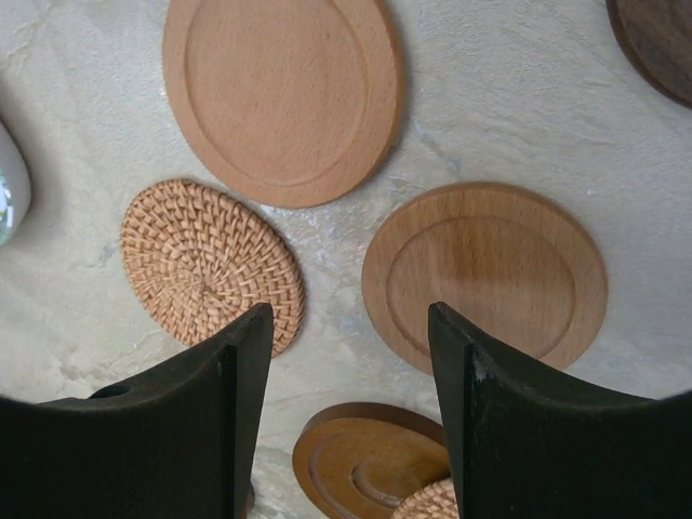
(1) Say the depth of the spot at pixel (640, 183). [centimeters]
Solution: Approximately 13 centimeters.
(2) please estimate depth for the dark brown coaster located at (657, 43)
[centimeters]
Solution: 11 centimeters or so.
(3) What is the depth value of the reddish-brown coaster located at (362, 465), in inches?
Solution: Its depth is about 9 inches.
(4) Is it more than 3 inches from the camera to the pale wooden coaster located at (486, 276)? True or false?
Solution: true
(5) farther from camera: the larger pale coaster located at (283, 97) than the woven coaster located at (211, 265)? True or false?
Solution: false
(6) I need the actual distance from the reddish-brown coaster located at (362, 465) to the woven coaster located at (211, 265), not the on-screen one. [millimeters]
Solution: About 135 millimeters apart.
